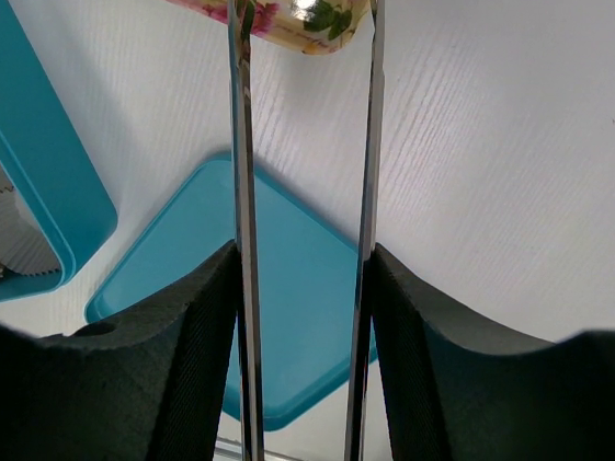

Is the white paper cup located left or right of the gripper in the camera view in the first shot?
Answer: left
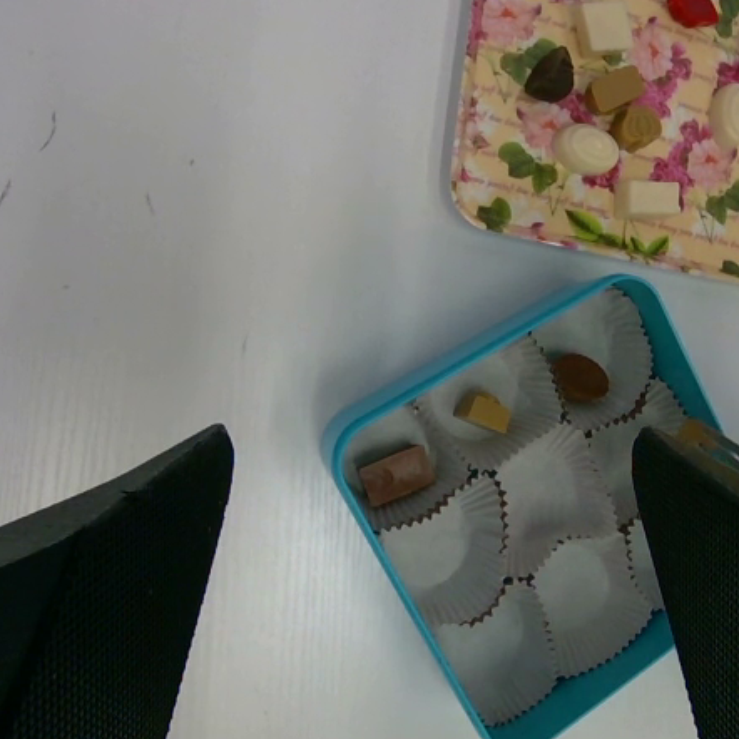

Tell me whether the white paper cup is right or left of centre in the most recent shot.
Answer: right
